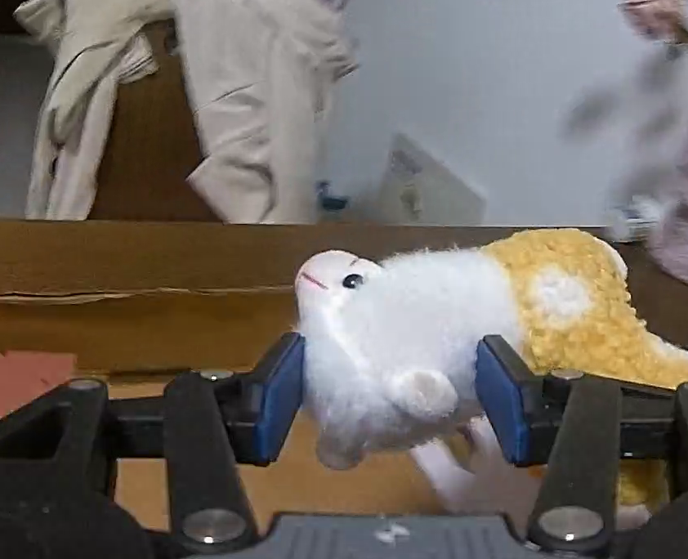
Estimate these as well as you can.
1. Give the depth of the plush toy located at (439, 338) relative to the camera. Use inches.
About 6.0 in.
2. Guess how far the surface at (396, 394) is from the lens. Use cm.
About 14.3 cm.
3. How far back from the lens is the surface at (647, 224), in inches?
About 29.6 in.
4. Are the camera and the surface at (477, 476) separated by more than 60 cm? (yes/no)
No.
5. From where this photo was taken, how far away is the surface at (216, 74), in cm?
About 98.7 cm.
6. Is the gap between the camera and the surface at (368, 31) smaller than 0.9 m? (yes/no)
No.
